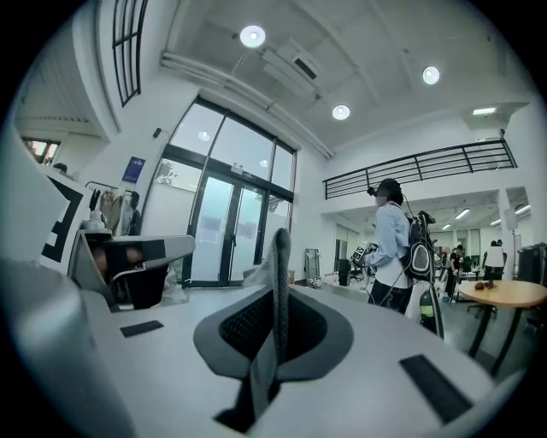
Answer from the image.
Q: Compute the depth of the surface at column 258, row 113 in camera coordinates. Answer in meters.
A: 3.057 meters
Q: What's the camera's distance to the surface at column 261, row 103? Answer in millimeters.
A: 2901 millimeters
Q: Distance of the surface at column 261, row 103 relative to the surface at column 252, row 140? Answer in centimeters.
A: 112.5 centimeters
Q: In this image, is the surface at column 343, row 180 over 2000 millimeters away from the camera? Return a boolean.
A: true
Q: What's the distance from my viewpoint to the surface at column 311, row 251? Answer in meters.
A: 3.848 meters
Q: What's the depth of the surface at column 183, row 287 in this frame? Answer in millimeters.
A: 1973 millimeters
